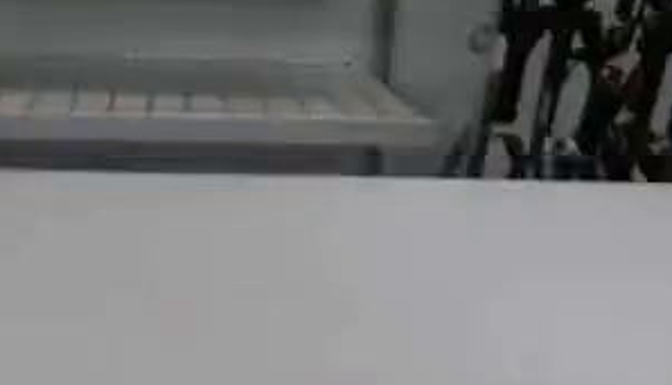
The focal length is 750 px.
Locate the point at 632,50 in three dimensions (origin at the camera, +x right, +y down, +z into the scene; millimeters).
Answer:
(471, -227, 1344)

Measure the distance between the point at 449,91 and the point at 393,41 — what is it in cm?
28.0

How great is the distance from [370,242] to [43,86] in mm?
810

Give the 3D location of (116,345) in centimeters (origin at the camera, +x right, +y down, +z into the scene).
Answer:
(-11.0, 7.7, 35.6)

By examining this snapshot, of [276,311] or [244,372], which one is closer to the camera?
[244,372]

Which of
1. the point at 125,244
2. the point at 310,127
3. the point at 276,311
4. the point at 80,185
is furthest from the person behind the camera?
the point at 310,127

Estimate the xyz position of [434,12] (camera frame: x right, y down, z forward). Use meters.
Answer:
(0.139, -0.268, 1.190)

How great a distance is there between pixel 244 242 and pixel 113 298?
4.66 inches

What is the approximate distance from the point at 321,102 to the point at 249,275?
76.9cm

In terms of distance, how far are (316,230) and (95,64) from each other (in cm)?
89.7

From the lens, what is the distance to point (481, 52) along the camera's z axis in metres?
1.035

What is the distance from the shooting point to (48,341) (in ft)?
1.149

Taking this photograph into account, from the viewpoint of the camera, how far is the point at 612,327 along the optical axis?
438 mm

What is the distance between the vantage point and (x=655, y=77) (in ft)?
4.390

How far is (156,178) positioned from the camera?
0.595 metres

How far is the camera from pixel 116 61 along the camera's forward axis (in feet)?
4.318

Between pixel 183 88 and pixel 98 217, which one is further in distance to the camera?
pixel 183 88

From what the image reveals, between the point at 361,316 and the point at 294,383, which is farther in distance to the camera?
the point at 361,316

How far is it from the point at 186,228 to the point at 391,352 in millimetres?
191

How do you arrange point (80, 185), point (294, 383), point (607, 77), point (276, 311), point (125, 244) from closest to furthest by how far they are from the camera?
point (294, 383) → point (276, 311) → point (125, 244) → point (80, 185) → point (607, 77)

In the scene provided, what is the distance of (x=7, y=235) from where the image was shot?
1.517ft

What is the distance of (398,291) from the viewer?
45.0 cm

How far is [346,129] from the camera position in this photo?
1.091 m
